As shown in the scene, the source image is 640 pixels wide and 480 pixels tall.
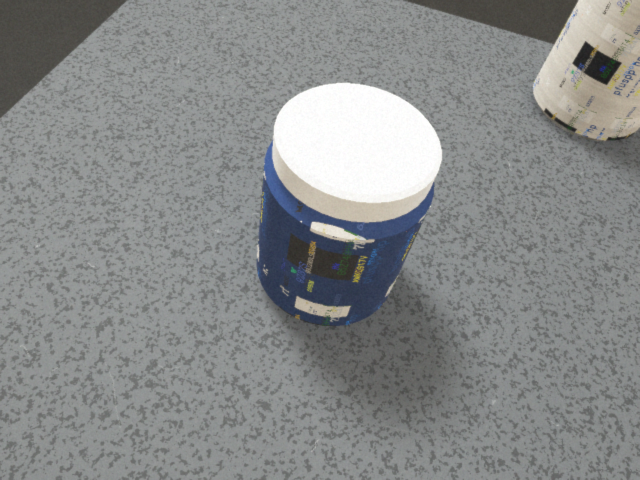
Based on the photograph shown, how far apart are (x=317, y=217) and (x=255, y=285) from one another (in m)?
0.082

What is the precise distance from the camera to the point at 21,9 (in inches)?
67.69

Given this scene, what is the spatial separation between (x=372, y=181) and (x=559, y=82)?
23.8 centimetres

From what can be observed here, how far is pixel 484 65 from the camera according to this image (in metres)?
0.415

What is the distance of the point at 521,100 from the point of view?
1.293ft

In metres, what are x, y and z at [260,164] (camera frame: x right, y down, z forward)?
(-0.035, -0.045, 0.319)

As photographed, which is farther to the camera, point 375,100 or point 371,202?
point 375,100

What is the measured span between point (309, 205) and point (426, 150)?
5.0 cm

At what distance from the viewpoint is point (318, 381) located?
0.243m

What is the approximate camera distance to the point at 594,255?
1.025ft

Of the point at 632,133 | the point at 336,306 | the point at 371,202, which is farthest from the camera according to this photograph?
the point at 632,133

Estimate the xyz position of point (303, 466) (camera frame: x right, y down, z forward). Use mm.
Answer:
(-7, 93, 220)

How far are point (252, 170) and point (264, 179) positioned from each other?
0.102 m

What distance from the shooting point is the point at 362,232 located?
20.0cm

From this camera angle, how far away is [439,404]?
0.802ft

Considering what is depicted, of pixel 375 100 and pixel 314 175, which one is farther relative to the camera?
pixel 375 100

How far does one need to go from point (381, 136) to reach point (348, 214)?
0.036 metres

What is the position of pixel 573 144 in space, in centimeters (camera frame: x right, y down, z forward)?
(17.5, -6.6, 37.2)

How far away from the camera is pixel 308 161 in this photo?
0.193 meters

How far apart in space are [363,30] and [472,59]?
8.8 cm

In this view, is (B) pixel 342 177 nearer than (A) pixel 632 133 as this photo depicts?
Yes

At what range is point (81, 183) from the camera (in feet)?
0.958

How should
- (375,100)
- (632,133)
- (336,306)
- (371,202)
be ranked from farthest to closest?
1. (632,133)
2. (336,306)
3. (375,100)
4. (371,202)
